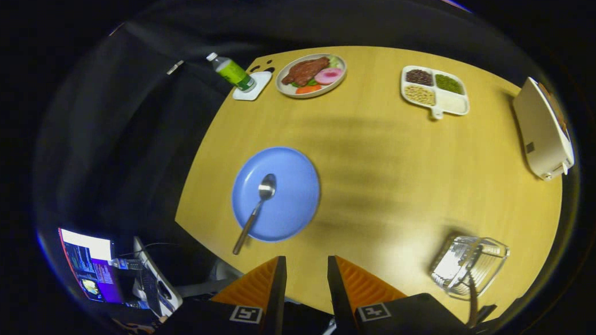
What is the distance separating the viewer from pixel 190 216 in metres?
0.48

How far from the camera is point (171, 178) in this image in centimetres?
86.1

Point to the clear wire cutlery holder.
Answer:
(468, 262)

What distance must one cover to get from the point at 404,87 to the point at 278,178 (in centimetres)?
37.5

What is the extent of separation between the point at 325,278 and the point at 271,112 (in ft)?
1.56

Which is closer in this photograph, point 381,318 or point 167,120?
point 381,318

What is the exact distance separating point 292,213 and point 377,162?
0.20 meters

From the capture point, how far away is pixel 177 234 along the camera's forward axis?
0.92m

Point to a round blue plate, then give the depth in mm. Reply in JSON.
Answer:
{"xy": [293, 202], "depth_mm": 359}

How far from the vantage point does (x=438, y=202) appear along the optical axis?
24.9 cm

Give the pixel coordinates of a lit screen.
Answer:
(90, 265)

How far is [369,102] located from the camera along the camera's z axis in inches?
14.98

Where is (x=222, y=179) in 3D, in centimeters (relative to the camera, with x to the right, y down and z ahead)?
(-20.3, 3.2, 47.6)

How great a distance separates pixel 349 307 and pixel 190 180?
612 mm

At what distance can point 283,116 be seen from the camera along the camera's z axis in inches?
18.53

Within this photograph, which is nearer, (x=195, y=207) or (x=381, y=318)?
(x=381, y=318)

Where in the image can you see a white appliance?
(544, 130)

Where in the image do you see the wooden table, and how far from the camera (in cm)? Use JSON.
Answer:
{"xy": [394, 190], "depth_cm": 29.4}

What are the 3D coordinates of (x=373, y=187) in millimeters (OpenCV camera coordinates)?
(135, 39, 312)

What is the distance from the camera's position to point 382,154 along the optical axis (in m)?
0.33

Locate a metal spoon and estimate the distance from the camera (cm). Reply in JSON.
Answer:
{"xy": [257, 207], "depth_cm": 38.2}

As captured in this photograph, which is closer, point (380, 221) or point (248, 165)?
point (380, 221)

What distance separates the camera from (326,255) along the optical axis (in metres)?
0.30
